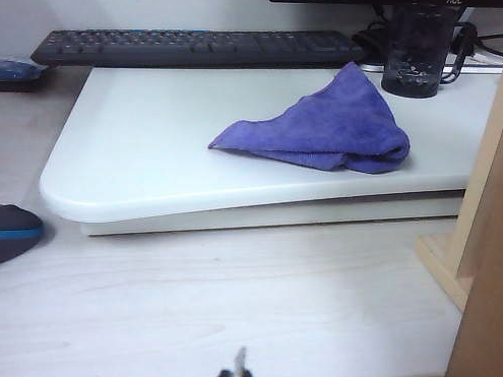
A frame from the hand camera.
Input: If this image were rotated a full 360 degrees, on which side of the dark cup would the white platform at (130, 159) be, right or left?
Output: left
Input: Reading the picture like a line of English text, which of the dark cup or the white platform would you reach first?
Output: the white platform
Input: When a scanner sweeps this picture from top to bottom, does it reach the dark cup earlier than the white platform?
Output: yes
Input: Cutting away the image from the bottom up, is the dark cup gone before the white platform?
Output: no
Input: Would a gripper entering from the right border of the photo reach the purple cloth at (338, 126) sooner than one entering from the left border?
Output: yes
